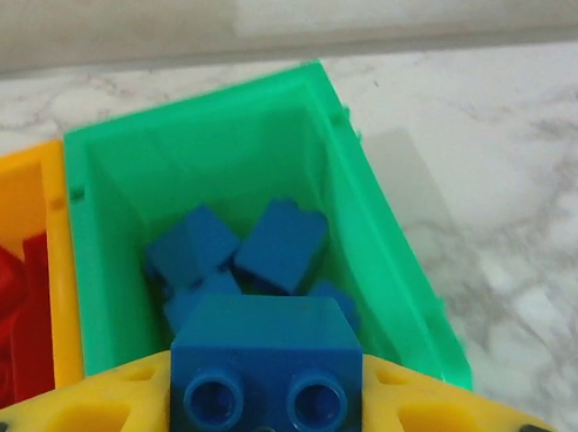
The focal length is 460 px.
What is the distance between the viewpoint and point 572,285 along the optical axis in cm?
23.7

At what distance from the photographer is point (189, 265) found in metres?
0.215

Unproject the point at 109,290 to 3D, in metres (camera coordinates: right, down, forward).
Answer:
(-0.067, 0.028, 0.169)

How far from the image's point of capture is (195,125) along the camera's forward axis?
0.662 ft

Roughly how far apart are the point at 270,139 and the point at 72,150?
91 mm

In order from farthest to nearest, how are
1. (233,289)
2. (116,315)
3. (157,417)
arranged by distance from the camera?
(233,289)
(116,315)
(157,417)

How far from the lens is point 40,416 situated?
6.5 centimetres

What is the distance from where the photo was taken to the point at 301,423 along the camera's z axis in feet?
0.241

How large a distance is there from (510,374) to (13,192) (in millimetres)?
244

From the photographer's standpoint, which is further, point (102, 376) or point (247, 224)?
point (247, 224)

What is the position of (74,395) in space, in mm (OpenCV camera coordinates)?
(-34, 28, 71)

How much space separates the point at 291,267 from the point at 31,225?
0.134 metres

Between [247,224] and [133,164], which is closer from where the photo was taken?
[133,164]

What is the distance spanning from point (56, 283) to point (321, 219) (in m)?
0.118

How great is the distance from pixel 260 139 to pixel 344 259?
0.232ft

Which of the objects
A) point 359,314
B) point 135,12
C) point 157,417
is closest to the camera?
point 157,417

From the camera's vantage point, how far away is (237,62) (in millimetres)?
315

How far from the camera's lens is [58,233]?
178 millimetres

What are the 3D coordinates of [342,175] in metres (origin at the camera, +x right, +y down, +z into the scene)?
(0.022, -0.017, 0.189)

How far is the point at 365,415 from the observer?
7.1 centimetres

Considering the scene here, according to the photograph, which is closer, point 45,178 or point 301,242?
point 45,178

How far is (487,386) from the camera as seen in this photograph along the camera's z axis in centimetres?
21.8
